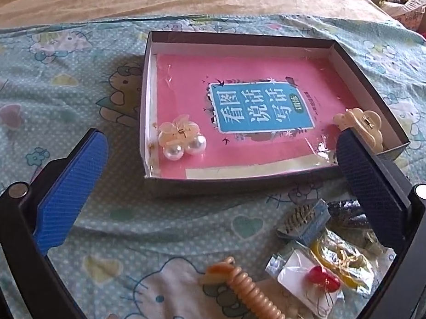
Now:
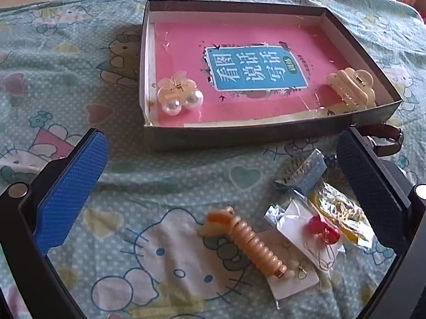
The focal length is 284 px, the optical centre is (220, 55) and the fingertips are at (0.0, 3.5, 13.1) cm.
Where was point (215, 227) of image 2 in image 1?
[215, 277]
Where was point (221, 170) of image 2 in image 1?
[223, 221]
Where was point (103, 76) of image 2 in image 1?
[102, 113]
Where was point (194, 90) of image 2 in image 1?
[197, 135]
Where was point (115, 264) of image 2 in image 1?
[114, 309]
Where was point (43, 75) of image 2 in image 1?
[41, 108]
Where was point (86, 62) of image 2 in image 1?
[84, 97]
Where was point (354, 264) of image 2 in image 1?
[352, 308]
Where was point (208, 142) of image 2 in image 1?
[210, 190]
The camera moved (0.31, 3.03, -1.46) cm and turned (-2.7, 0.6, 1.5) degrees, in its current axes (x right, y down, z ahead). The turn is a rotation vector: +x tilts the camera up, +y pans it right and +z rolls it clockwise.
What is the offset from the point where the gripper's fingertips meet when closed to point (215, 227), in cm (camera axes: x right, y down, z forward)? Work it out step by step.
Same point in image 1: (215, 277)
Lens distortion: too large to triangulate
Estimated depth ≈ 20.2 cm
Right of the camera ≈ -0.4 cm
Down from the camera ≈ 14.1 cm
From the fingertips = (right, down, depth) - fingertips = (-0.4, 14.1, 20.2) - (0.0, 3.5, 13.1) = (-0.4, 10.6, 7.1) cm
Between the fingers? no
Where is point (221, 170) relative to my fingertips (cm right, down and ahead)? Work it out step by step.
Same point in image 1: (223, 221)
Lens distortion: too large to triangulate
Estimated depth ≈ 23.5 cm
Right of the camera ≈ 0.1 cm
Down from the camera ≈ 10.2 cm
From the fingertips = (right, down, depth) - fingertips = (0.1, 10.2, 23.5) - (0.0, 3.5, 13.1) = (0.1, 6.7, 10.4) cm
Between the fingers? no
